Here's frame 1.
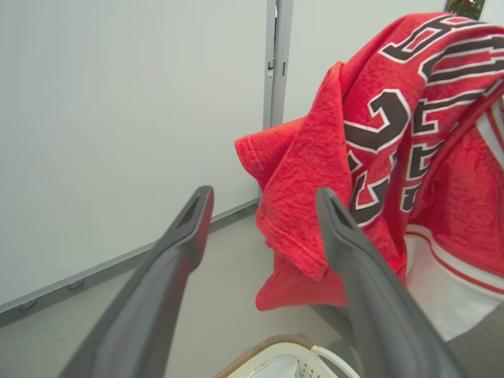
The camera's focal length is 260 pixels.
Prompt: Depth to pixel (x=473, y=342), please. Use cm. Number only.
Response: 32.4

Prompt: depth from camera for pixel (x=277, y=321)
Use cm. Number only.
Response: 56.6

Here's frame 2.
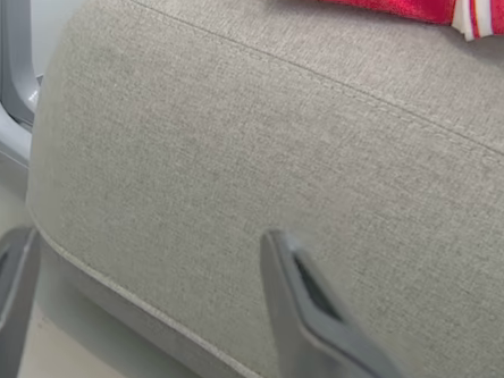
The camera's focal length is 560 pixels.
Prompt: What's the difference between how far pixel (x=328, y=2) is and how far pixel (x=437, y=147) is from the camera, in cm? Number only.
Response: 5.8

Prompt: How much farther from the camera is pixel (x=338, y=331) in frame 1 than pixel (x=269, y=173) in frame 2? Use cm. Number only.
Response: 18.2

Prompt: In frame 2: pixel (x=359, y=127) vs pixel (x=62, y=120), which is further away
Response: pixel (x=62, y=120)

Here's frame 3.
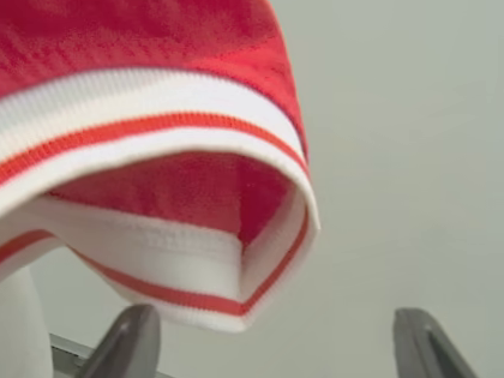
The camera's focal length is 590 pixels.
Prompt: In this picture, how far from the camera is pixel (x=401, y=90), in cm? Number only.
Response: 60.2

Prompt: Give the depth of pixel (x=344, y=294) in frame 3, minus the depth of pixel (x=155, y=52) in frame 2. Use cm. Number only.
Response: 29.0

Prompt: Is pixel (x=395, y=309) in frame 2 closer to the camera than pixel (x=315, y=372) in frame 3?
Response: yes

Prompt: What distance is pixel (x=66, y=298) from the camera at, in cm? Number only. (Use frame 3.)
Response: 77.2

